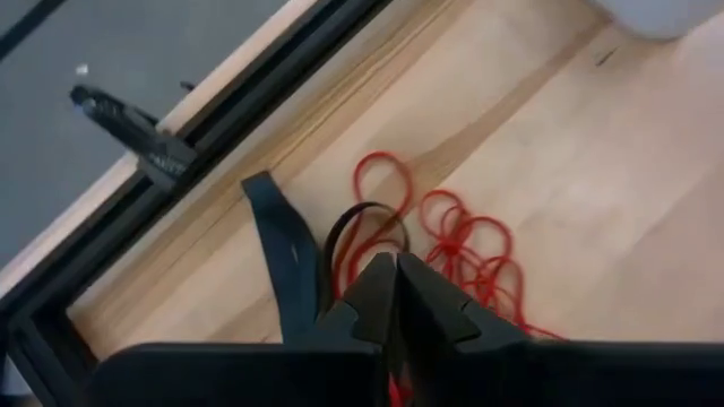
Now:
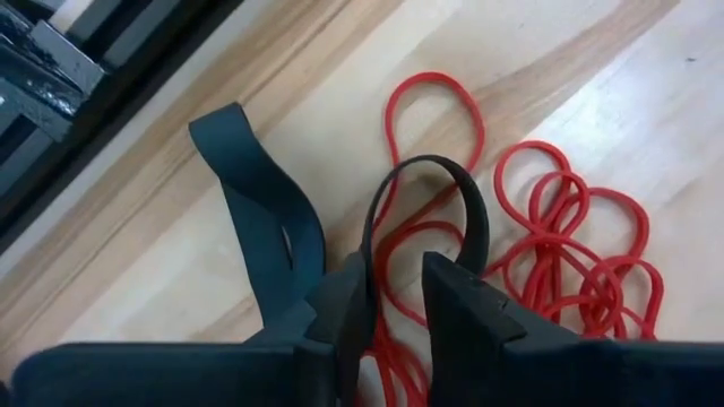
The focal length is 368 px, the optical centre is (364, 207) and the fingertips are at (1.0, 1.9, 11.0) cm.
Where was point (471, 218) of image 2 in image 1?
[405, 237]
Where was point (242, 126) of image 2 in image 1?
[271, 184]
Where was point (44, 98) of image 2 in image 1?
[160, 167]
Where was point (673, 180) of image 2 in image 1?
[525, 210]
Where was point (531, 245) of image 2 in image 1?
[442, 251]
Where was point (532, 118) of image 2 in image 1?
[439, 177]
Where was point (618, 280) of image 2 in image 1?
[498, 271]
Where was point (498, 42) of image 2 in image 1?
[419, 133]
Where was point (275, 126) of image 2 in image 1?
[289, 184]
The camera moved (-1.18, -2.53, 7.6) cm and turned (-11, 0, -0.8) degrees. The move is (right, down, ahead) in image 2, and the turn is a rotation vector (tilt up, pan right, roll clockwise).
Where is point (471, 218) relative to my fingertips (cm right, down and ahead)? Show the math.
Same point in image 1: (405, 237)
Lens distortion: small
With the camera's turn undone = (405, 237) rotated by (11, 0, 0.8) degrees = (405, 167)
Parallax in x = 405 - 471 = -66 px
Pixels from centre = 405 - 364 = 41 px
Depth = (focal length * move right - pixels from centre * move ahead) / parallax = (368 * (-1.18) - 41 * 7.6) / (-66) = (-434.24 - 311.6) / (-66) = -745.84 / (-66) = 11.3 cm
Right of the camera = (x - centre x) * depth / focal length = (471 - 364) * 11.3 / 368 = 3.3 cm
Down from the camera = (y - centre y) * depth / focal length = (218 - 207) * 11.3 / 368 = 0.3 cm
Offset = (right, down, depth) - fingertips = (3.3, 0.3, 11.3) - (1.0, 1.9, 11.0) = (2.3, -1.6, 0.3) cm
Between the fingers? maybe
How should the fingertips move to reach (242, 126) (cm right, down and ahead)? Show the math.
Same point in image 1: (271, 184)
Lens distortion: small
With the camera's turn undone = (271, 184) rotated by (11, 0, 0.8) degrees = (269, 110)
Parallax in x = 269 - 242 = 27 px
Pixels from centre = 269 - 364 = -95 px
Depth = (focal length * move right - pixels from centre * move ahead) / parallax = (368 * (-1.18) - (-95) * 7.6) / 27 = (-434.24 - (-722)) / 27 = 287.76 / 27 = 10.7 cm
Right of the camera = (x - centre x) * depth / focal length = (242 - 364) * 10.7 / 368 = -3.5 cm
Down from the camera = (y - centre y) * depth / focal length = (126 - 207) * 10.7 / 368 = -2.4 cm
Offset = (right, down, depth) - fingertips = (-3.5, -2.4, 10.7) - (1.0, 1.9, 11.0) = (-4.5, -4.3, -0.3) cm
Between the fingers? no
